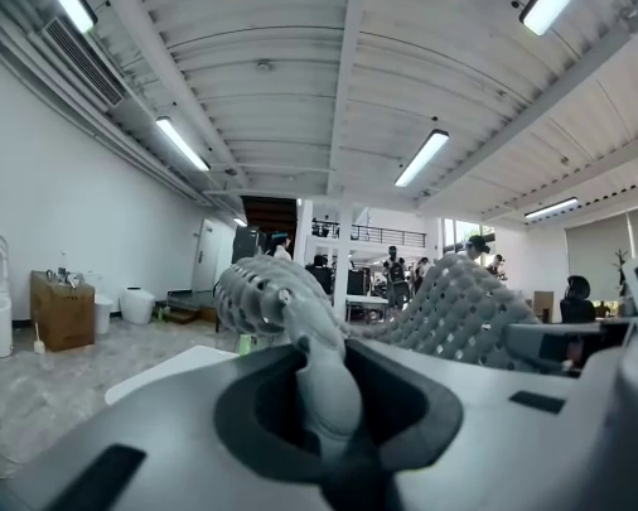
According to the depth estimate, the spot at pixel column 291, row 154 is 8.5 ft from the camera.
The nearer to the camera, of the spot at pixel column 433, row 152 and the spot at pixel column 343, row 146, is the spot at pixel column 433, row 152.
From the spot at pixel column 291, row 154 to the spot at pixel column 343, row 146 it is 2.6 ft.
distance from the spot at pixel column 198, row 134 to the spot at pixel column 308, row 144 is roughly 5.0 ft
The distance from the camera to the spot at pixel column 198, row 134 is 6.9 ft.
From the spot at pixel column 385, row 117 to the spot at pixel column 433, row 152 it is 2.1 ft.
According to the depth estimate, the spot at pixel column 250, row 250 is 11.7 ft from the camera.
